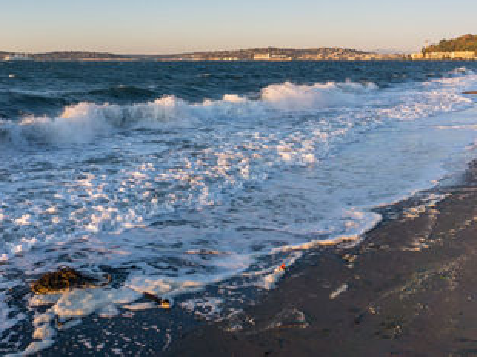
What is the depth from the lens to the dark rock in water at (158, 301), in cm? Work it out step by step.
Opposite edges: (143, 295), (171, 305)
True size parallel to the image plane ≈ 23.4 cm
Apparent size = √((171 − 143)² + (305 − 295)²) = 30 px
Focal length ≈ 460 px
Depth = focal length × true size ÷ apparent size = 460 × 23.4 ÷ 30 = 358.8 cm
